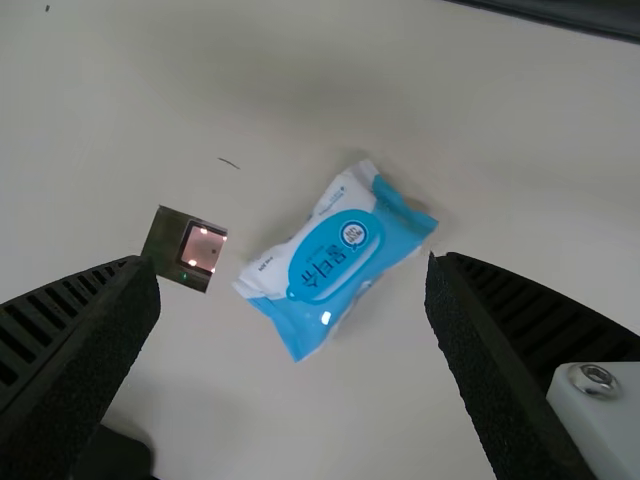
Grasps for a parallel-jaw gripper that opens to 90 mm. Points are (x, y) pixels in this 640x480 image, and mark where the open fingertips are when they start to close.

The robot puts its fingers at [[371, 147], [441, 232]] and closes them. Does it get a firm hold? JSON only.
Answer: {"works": false, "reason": "slips"}

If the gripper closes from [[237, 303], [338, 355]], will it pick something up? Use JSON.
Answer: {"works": false, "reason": "slips"}

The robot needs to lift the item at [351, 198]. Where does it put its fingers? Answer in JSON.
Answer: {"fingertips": [[296, 216], [377, 298]]}

